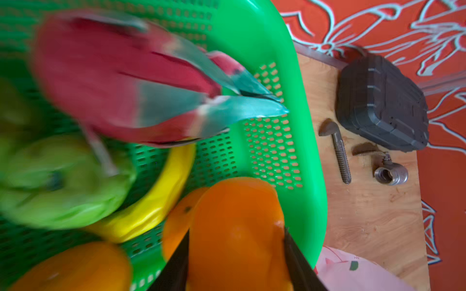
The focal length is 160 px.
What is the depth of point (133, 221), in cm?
14.4
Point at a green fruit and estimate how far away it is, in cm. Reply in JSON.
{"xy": [59, 192], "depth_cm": 10.2}
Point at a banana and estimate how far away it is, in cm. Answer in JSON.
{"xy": [125, 224], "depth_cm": 14.2}
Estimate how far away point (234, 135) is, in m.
0.227
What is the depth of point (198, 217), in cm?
7.6
